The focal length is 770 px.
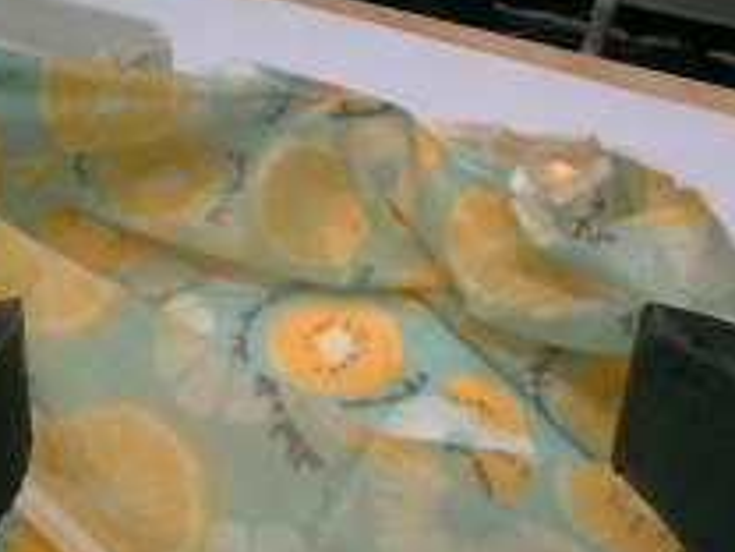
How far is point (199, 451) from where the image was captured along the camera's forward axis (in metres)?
0.168

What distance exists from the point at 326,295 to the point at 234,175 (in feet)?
0.179

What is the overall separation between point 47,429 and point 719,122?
371 mm

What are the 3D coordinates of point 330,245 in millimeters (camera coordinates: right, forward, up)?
(-14, 281, 11)

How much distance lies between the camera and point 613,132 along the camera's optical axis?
40.6cm

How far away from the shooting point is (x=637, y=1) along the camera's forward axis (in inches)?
66.37

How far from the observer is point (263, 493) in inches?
6.44

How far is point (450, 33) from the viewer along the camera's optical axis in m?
0.548

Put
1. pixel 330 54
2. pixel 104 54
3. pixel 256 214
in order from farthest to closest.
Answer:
1. pixel 330 54
2. pixel 104 54
3. pixel 256 214

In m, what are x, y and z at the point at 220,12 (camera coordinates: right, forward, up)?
(-0.096, 0.497, 0.171)

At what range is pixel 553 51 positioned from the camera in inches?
21.09

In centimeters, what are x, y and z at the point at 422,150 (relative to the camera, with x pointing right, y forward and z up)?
(1.8, 28.2, 4.4)

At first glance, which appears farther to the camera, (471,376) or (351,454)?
(471,376)

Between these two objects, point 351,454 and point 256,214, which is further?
point 256,214

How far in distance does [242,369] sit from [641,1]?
171.4cm

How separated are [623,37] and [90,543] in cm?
207.2

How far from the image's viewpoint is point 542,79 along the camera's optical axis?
17.71 inches

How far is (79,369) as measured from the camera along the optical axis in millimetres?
179

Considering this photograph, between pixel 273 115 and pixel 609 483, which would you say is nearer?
pixel 609 483

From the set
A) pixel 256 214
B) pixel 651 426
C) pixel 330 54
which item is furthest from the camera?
pixel 330 54

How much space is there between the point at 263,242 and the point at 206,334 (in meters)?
0.039

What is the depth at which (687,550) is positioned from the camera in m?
0.090

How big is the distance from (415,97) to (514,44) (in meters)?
0.151
